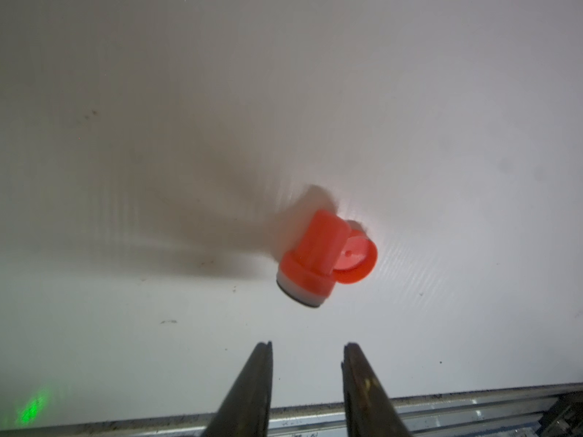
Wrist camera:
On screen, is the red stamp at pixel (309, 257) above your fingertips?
Yes.

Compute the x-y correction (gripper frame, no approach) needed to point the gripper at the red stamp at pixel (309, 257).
Right by 0.1 cm and up by 2.7 cm.

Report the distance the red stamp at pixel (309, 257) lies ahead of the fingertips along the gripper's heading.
2.3 cm.

